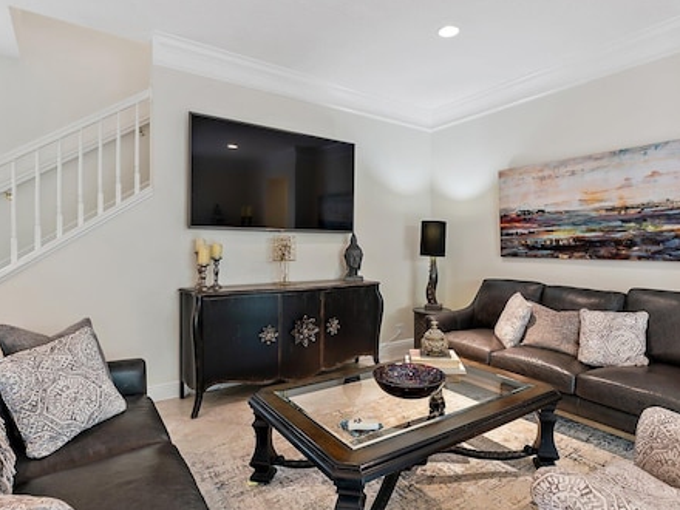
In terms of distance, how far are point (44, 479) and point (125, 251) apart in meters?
1.92

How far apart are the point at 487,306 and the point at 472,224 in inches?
38.1

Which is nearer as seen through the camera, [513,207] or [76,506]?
[76,506]

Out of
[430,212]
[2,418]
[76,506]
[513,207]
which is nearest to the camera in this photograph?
[76,506]

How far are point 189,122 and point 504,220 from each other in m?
2.85

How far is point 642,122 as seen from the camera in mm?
2964

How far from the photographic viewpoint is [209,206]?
337 cm

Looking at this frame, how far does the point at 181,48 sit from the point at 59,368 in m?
2.45

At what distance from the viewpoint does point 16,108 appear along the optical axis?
3.58 metres

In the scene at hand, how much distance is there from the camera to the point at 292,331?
3.28 m

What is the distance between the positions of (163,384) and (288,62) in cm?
271

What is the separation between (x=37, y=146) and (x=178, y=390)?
6.41ft

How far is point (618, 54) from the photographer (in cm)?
303

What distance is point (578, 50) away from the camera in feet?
10.3

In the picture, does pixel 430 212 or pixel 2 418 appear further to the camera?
pixel 430 212

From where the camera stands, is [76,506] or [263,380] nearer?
[76,506]

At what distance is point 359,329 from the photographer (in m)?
3.66

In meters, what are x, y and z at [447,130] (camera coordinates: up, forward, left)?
(1.36, 4.53, -1.18)

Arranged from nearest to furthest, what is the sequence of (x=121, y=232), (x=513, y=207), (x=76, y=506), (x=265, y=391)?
(x=76, y=506) → (x=265, y=391) → (x=121, y=232) → (x=513, y=207)

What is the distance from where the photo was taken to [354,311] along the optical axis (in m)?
3.62

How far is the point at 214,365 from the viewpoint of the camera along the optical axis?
9.81 feet

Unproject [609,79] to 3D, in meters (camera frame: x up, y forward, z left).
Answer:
(1.37, 3.14, -2.11)

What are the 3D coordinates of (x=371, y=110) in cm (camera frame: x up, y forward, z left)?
(146, 422, -33)
